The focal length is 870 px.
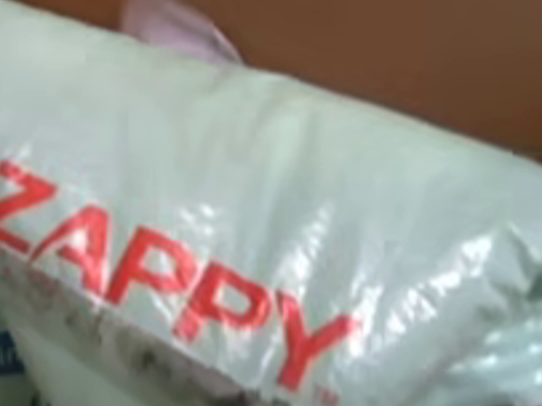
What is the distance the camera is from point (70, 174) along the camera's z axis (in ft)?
0.252

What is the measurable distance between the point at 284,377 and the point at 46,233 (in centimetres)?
2.3

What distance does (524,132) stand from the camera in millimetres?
883

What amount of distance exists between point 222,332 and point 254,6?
2.135 feet

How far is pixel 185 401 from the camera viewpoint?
7.0 cm

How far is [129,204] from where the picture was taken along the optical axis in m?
0.076

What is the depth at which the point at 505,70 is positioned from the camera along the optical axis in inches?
30.92

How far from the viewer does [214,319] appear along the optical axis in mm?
71

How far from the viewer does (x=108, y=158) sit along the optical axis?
78 mm

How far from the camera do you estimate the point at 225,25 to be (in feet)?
2.363

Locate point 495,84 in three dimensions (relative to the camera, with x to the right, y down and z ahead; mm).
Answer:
(200, -109, 803)

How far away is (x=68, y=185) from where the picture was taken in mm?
76

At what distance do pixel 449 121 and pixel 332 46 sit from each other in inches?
6.81

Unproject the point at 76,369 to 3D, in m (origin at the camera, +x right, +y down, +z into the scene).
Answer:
(-0.016, 0.014, 0.073)

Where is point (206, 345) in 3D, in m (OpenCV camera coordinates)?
(-0.005, 0.011, 0.070)
